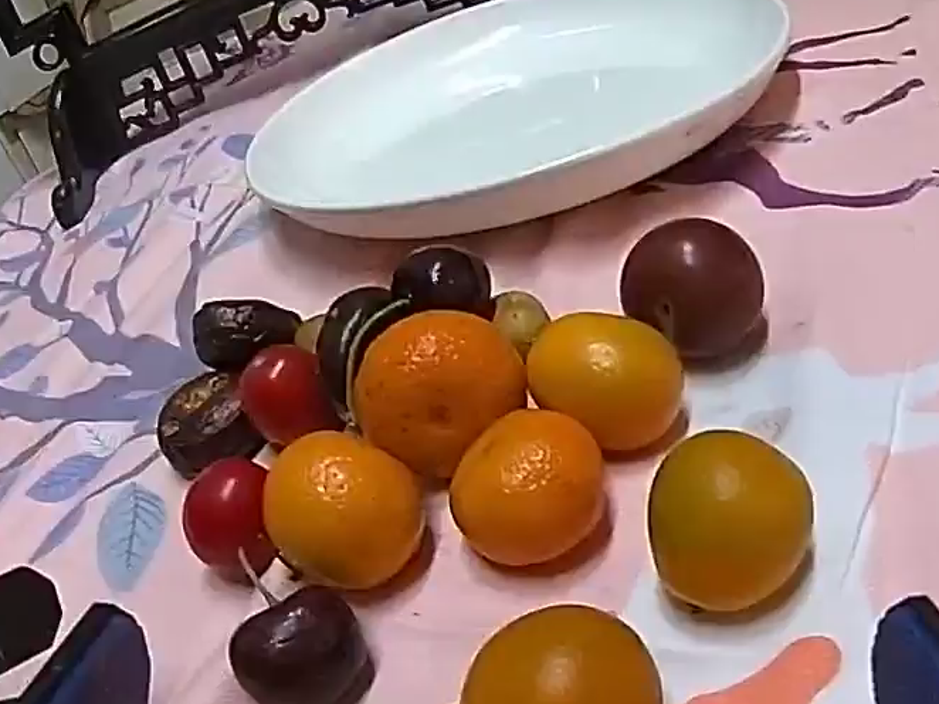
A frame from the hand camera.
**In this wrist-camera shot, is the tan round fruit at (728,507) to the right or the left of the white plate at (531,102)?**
right

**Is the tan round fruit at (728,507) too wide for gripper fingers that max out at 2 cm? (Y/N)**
Y

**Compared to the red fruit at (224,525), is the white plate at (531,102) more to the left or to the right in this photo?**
right

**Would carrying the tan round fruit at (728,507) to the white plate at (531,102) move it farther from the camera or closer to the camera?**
farther

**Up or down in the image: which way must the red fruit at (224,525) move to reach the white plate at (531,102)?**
up

